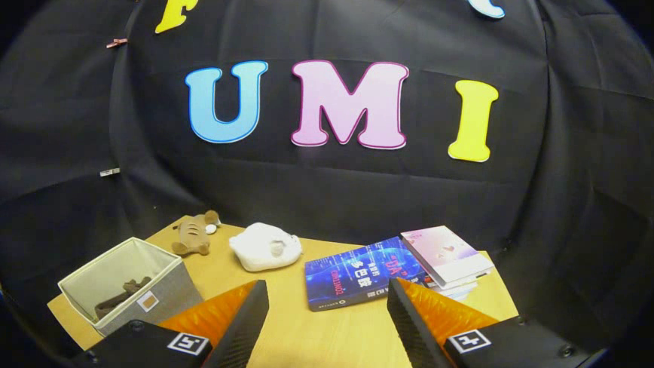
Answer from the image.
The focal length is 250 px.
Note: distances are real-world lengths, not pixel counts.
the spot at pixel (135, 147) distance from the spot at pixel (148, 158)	98 mm
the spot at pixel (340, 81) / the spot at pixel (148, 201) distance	1062 mm
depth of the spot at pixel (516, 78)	612 mm
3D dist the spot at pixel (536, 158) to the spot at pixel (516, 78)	356 mm
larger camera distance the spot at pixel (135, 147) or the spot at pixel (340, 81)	The spot at pixel (135, 147)
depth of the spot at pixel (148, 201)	984 mm
